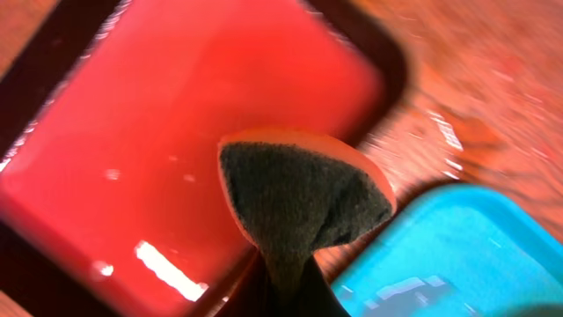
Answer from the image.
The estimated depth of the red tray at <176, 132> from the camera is 200 mm.
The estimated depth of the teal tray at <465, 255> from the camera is 203 mm.
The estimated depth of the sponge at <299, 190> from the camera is 77 mm.
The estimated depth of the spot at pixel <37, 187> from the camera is 206 mm.
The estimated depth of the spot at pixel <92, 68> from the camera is 197 mm.
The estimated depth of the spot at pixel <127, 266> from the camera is 210 mm.
